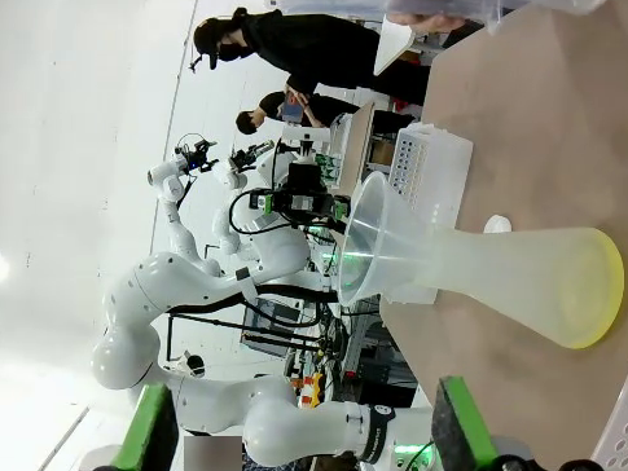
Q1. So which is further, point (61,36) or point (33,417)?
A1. Point (61,36)

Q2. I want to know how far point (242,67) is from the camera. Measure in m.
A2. ~4.45 meters

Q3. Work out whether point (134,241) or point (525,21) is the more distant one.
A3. Point (134,241)

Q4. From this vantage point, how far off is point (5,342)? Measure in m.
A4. ~4.41 meters

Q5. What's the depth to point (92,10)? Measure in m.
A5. ~4.17 meters

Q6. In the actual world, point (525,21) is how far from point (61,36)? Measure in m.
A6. ~5.01 meters

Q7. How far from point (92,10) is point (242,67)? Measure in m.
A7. ~1.77 meters

